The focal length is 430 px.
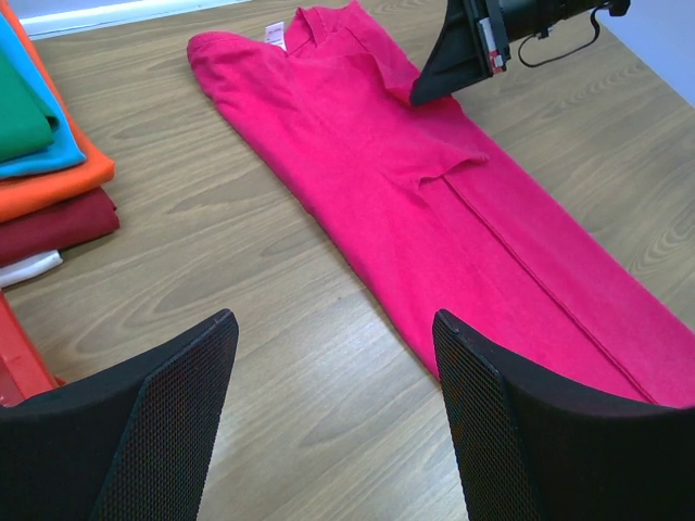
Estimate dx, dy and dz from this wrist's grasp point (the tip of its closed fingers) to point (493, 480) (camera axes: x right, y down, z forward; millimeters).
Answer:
(37, 26, -60)

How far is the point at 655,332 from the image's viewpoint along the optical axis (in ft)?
1.391

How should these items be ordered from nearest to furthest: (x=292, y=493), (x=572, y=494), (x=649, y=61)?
(x=572, y=494)
(x=292, y=493)
(x=649, y=61)

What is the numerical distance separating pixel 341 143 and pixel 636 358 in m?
0.357

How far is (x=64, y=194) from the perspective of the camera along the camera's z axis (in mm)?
303

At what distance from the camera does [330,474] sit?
0.995 feet

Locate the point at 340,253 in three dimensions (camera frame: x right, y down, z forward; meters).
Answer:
(-0.009, -0.011, 0.385)

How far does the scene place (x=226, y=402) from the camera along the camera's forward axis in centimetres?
30.8

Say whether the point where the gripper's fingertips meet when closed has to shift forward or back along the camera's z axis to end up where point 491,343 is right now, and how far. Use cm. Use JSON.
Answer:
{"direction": "back", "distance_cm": 3.9}

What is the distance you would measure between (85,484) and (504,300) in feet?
1.252

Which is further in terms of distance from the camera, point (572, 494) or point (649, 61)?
point (649, 61)

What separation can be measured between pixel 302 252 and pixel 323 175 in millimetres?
80

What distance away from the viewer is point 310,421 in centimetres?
31.6

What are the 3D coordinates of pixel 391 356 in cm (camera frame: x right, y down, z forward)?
(3.4, 7.5, 35.3)

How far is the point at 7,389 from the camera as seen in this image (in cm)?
25.3

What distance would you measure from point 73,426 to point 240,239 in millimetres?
312

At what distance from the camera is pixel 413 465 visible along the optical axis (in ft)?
1.047

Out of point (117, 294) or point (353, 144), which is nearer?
point (117, 294)

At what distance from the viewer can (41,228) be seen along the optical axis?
0.975 ft

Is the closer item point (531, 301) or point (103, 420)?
point (103, 420)

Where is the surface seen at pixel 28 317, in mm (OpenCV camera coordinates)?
(-231, 37, 302)

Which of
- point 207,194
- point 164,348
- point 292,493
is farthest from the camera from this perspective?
point 207,194

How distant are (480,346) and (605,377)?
359 mm

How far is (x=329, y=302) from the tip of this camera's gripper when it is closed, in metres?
0.213

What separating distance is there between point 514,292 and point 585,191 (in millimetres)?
189

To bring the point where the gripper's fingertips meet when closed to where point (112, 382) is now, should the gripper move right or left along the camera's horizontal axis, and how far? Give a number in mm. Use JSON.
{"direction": "left", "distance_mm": 41}

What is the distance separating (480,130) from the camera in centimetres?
49.0
